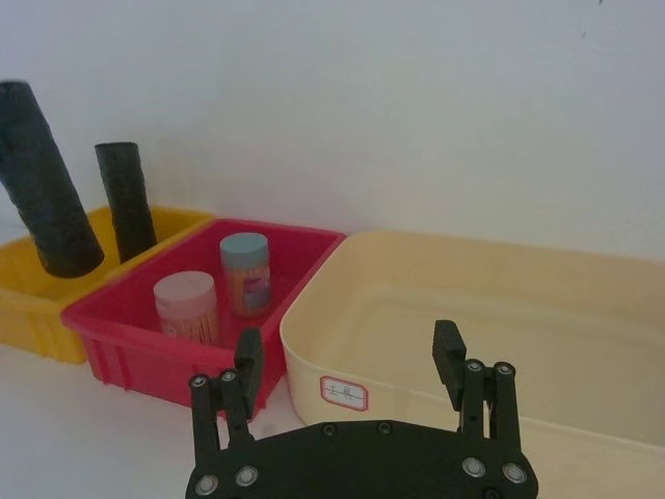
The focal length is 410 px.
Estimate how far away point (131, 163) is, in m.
0.454
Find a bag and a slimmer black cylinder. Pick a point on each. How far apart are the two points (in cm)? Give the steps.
Bag: pixel (43, 176), depth ≈ 28.8 cm
Slimmer black cylinder: pixel (128, 197), depth ≈ 46.5 cm
Gap in the image plane ≈ 3.0 cm
Depth gap = 46.5 − 28.8 = 17.7 cm
Distance = √(gap in the image plane² + depth gap²) = √(3.0² + 17.7²) = 18.0 cm
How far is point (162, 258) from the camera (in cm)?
42.5
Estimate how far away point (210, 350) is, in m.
0.285
